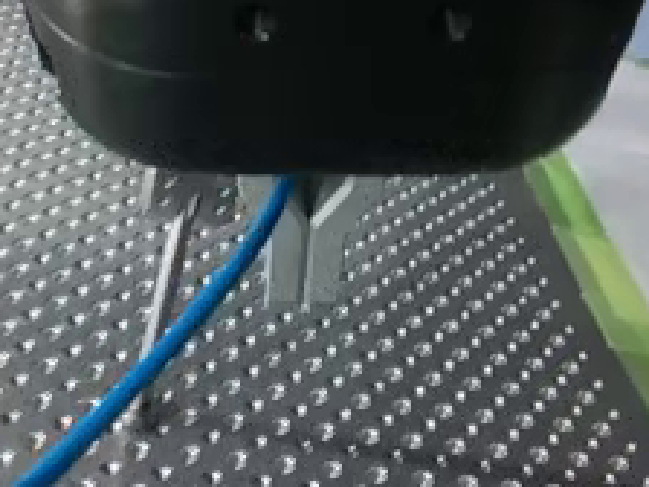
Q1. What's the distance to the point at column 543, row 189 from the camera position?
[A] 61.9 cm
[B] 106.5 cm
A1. A

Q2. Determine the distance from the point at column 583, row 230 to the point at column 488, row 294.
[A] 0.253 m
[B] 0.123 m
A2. B

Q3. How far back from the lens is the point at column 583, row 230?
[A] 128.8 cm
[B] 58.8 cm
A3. B

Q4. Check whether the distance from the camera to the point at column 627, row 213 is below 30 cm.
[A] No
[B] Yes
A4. A

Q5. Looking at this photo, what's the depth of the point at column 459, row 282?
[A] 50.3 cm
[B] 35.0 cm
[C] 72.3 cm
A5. A

